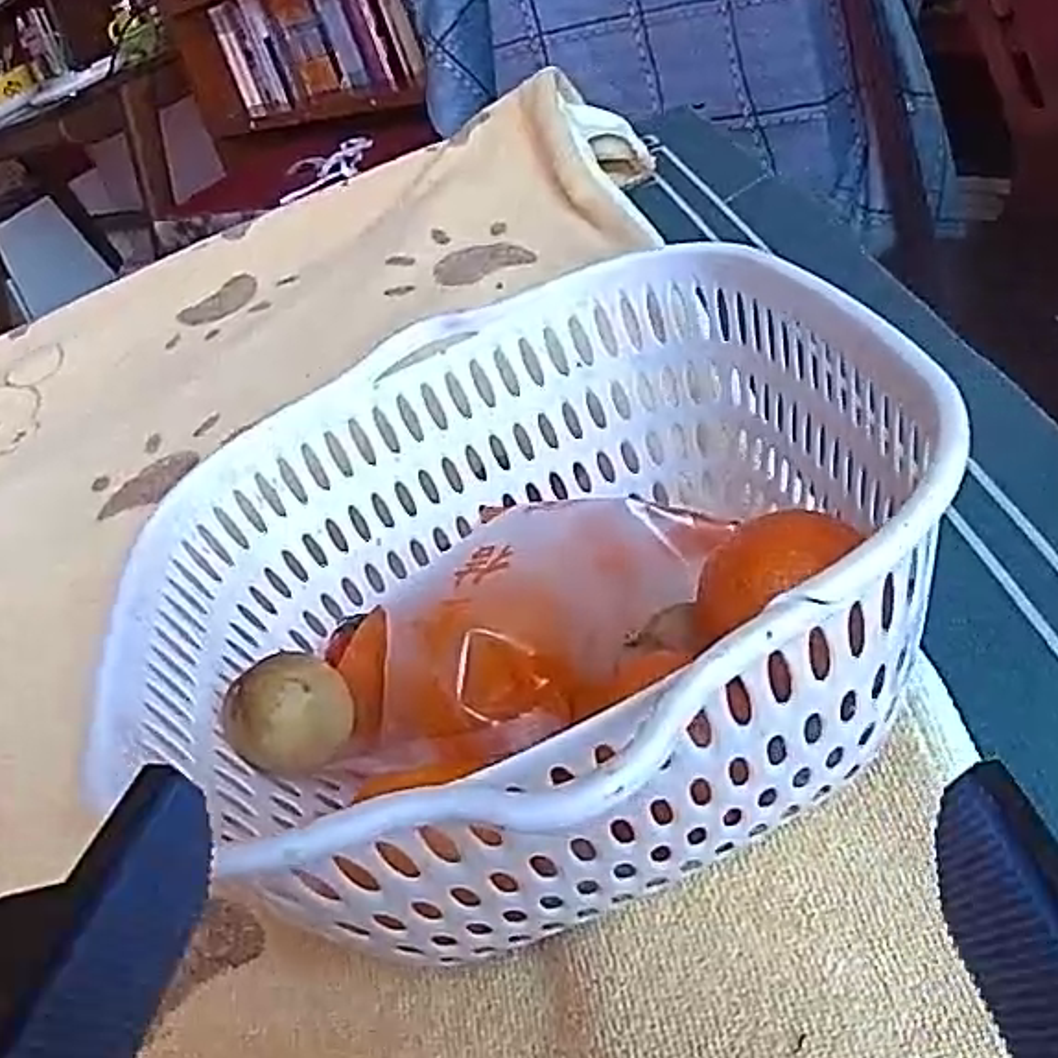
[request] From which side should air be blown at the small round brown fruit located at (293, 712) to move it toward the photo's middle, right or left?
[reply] Left.
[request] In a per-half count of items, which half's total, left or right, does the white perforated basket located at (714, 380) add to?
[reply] Right.
